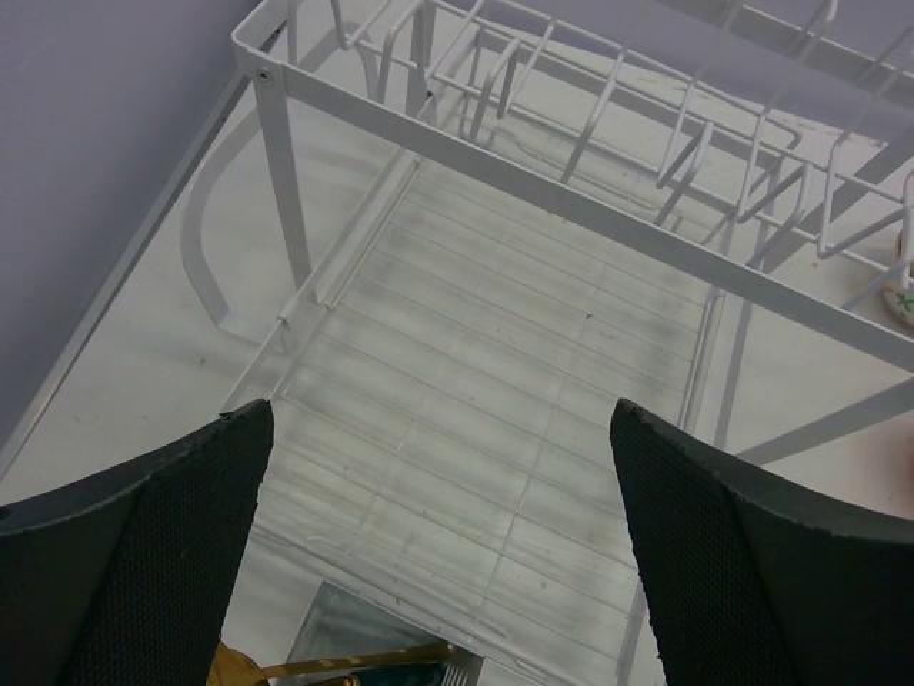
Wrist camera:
Q1. Along the approach direction, how far is the dish rack at (x=471, y=415) past the fingertips?
A1. About 15.7 centimetres.

Q2. Should the TCP slide left or right to align with the dish rack at (x=471, y=415)?
A2. Right.

